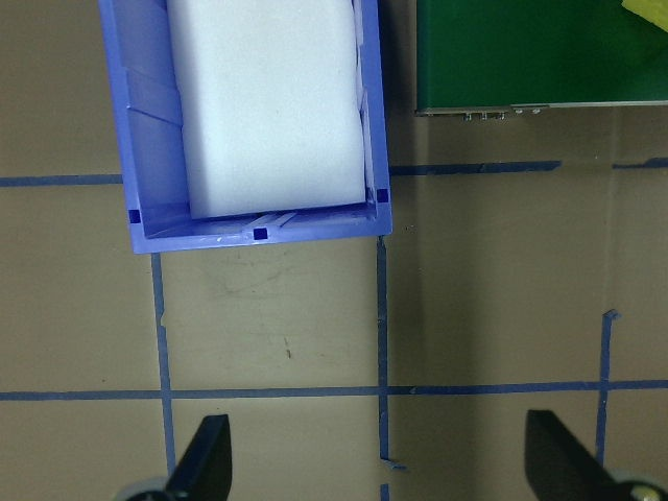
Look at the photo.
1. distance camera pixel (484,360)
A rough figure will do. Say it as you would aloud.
fifty-two centimetres
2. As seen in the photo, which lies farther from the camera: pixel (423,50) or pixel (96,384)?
pixel (96,384)
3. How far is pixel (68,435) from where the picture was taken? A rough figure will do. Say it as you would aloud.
fifty-five centimetres
